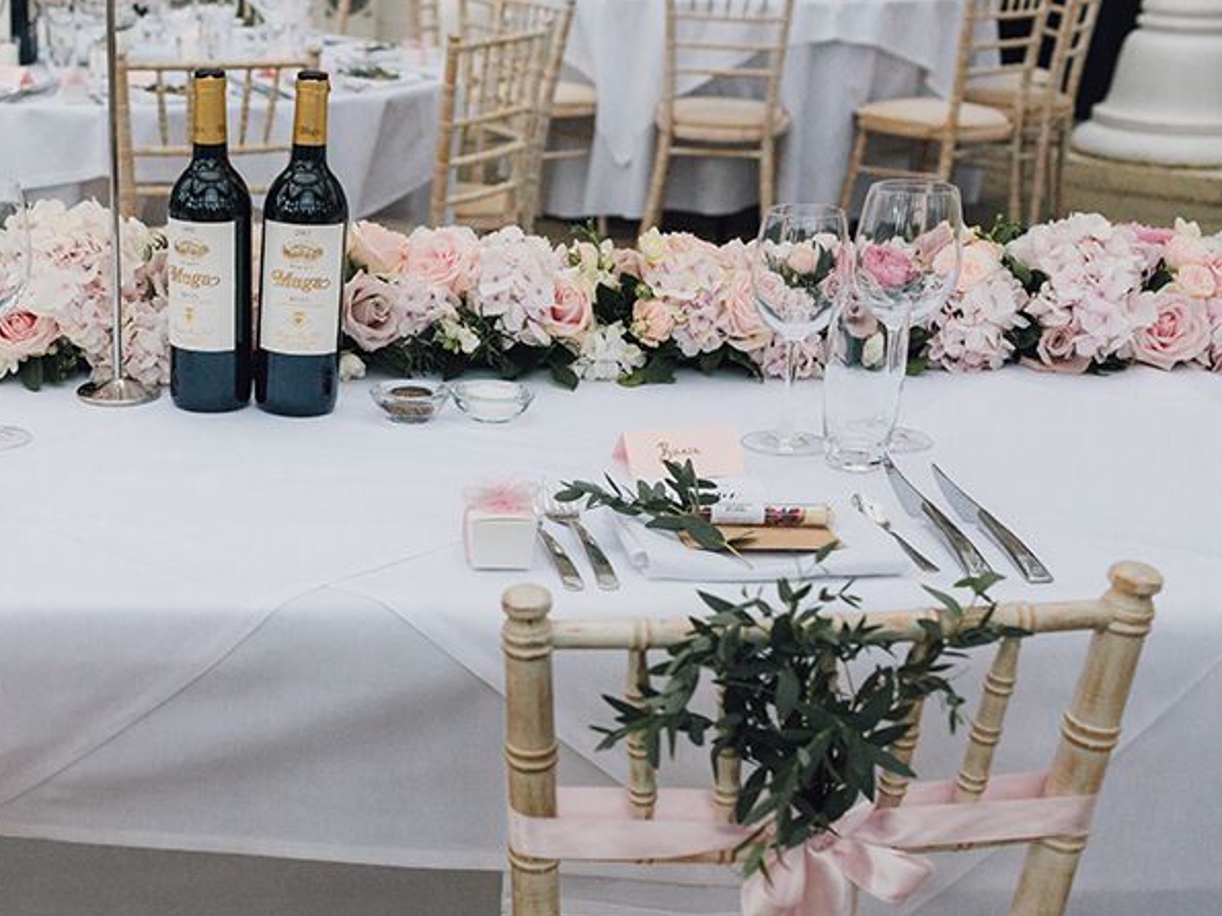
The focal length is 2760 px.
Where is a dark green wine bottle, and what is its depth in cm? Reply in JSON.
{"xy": [304, 270], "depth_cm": 231.8}
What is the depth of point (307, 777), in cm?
209.5
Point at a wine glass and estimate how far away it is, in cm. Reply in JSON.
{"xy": [908, 263], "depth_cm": 233.7}
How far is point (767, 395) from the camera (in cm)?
258.8
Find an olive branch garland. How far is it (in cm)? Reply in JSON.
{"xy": [804, 701], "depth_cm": 172.7}
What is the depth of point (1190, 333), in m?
2.678
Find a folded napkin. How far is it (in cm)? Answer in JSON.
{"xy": [762, 565], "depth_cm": 210.7}
